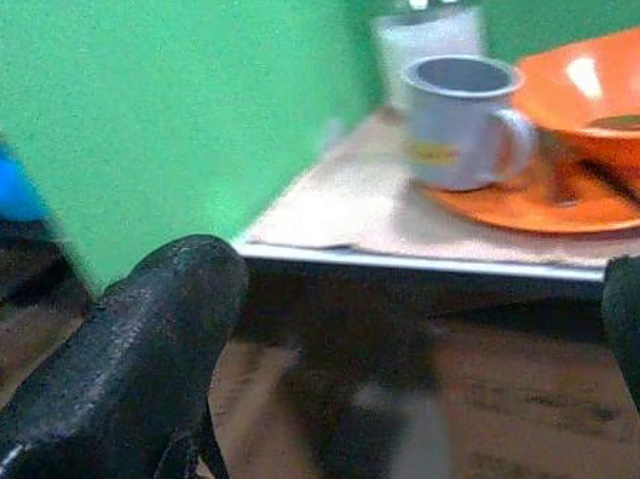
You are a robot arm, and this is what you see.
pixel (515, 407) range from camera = 60 centimetres
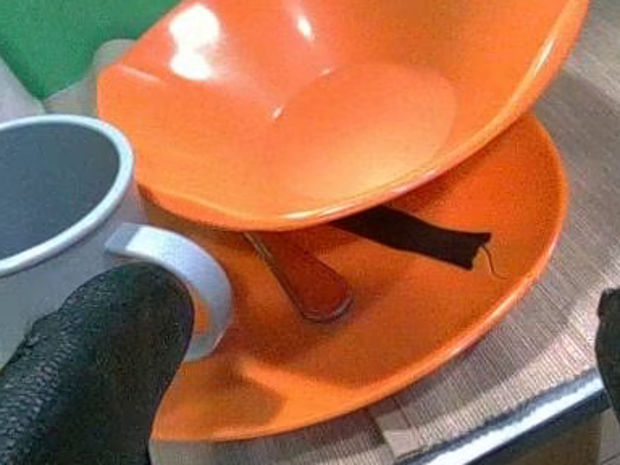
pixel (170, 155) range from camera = 26 centimetres
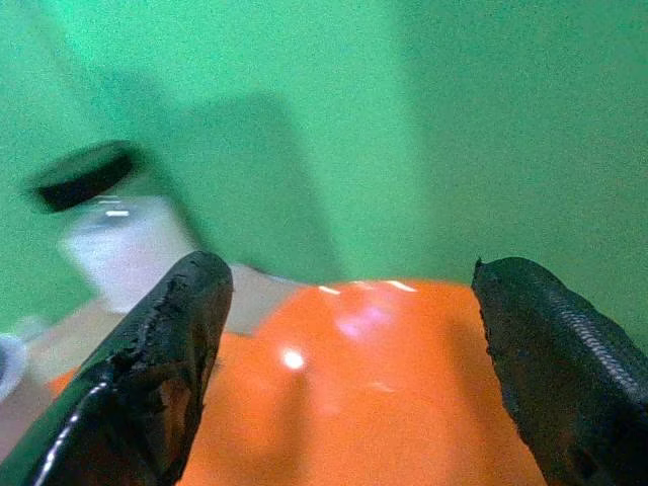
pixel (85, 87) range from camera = 37 centimetres
